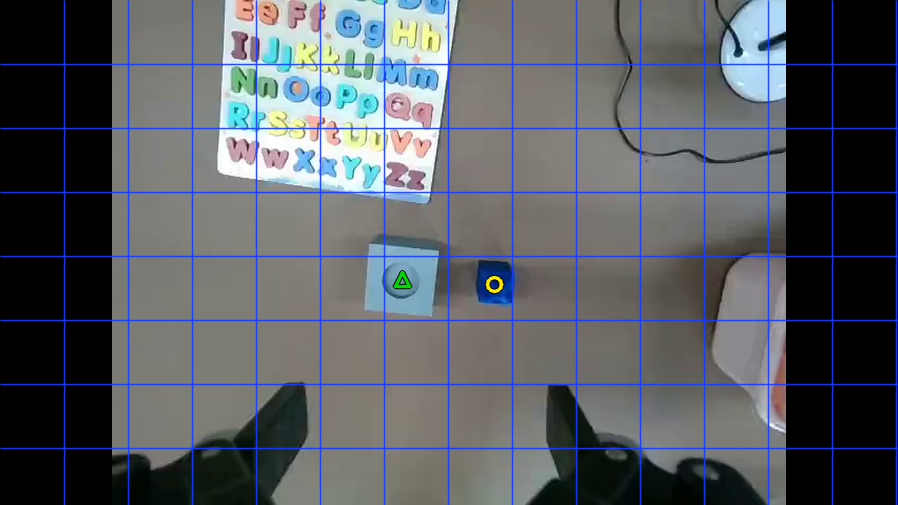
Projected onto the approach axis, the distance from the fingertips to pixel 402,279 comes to 0.38 meters.
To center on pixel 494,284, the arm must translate right.
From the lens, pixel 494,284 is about 0.54 meters away.
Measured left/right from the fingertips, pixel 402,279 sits 0.06 meters left.
